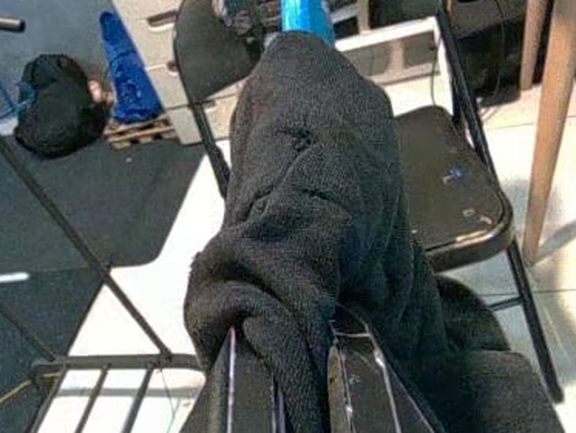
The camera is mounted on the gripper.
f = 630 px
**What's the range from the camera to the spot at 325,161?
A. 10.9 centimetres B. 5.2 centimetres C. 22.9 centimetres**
A

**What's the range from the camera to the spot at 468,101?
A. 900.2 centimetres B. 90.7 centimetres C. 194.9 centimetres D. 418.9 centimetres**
B

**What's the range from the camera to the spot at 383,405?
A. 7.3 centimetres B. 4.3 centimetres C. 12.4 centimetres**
A

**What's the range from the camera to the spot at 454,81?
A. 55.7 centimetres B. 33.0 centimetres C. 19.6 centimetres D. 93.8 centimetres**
D

